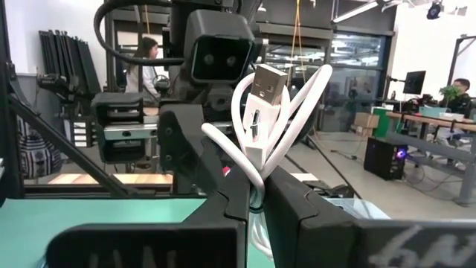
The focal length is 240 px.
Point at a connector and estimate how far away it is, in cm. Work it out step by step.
Pixel: (270, 77)
Opposite edges: (263, 99), (272, 68)
Size in the image = √((272 - 263)² + (99 - 68)²) = 32 px
Physical size ≈ 1.4 cm
Distance from the camera = focal length · physical size / size in the image = 240 · 1.4 / 32 = 10.5 cm
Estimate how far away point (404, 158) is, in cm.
292.0
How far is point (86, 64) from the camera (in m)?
3.58
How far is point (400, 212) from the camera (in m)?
2.15
